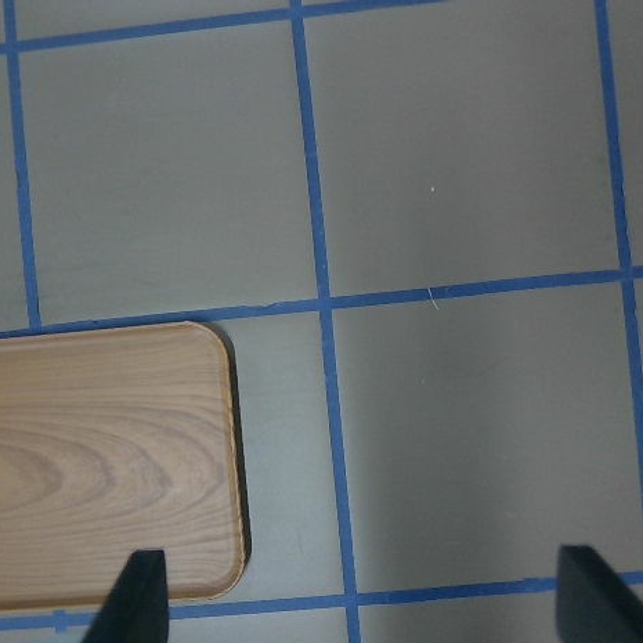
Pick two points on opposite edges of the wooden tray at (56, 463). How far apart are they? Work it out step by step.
Actual size ≈ 22.6 cm
Opposite edges: (45, 336), (68, 607)
Apparent size = √((68 − 45)² + (607 − 336)²) = 272 px
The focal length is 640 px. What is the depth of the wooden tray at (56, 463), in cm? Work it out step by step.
Depth = focal length × actual size / apparent size = 640 × 22.6 / 272 = 53.2 cm
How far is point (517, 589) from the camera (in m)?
0.512
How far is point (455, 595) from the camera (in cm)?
51.5
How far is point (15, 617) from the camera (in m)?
0.533
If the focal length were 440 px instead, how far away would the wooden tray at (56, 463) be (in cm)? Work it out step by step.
Depth = focal length × actual size / apparent size = 440 × 22.6 / 272 = 36.6 cm
